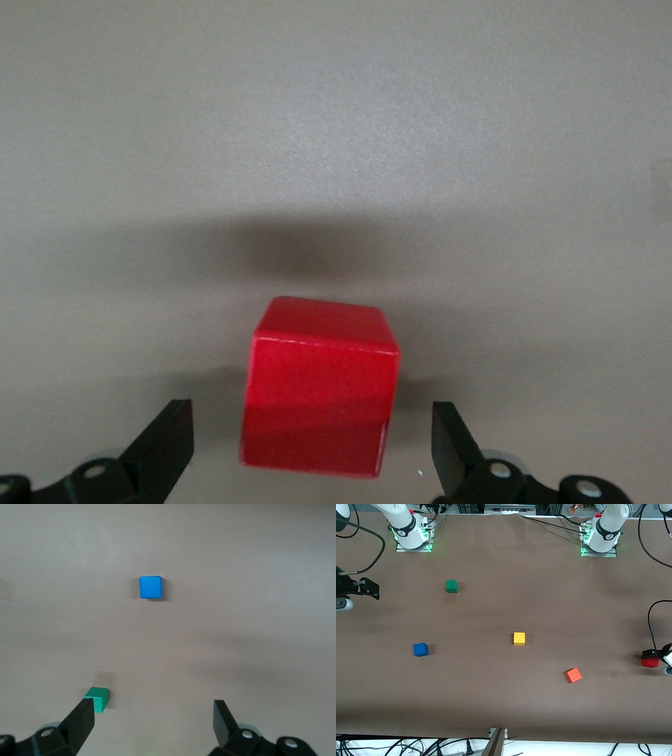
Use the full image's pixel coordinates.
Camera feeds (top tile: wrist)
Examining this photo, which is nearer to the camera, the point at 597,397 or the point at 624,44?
the point at 624,44

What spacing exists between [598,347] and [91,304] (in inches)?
8.98

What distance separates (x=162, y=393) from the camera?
0.182m

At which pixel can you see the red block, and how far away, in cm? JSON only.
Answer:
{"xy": [320, 388], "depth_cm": 13.7}

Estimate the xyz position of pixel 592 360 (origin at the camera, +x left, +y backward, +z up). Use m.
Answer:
(-0.118, -0.187, -0.048)

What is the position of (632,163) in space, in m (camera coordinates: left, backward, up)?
(-0.127, -0.174, 0.040)

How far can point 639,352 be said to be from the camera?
0.187 meters

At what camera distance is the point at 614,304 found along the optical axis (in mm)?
183

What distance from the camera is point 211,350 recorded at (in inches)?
7.07

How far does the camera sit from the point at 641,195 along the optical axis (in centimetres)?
17.6

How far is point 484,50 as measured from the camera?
0.165m

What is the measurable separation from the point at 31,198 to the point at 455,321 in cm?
18.8

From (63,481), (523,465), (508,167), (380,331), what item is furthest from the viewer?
(523,465)

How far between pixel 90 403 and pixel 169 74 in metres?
0.147

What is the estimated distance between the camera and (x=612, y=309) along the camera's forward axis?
18.4cm

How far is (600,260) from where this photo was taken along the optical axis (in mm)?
180

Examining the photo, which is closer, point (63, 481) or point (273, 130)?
point (63, 481)

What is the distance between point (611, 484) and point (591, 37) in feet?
0.541
